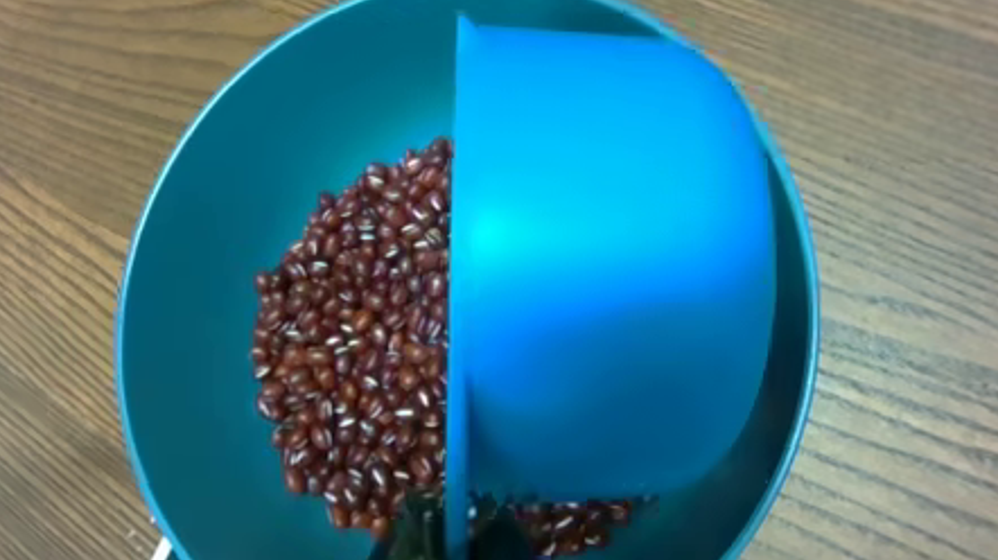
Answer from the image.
Prompt: Please compare the small blue scoop and the bowl at (339, 98) and say which is nearer to the camera.
Response: the small blue scoop

Prompt: How long is the small blue scoop physically in centimetres?
Response: 7.4 cm

Prompt: Quick check: how far is the small blue scoop at (610, 238) from the bowl at (339, 98) in centimetres?
Response: 13.6 cm

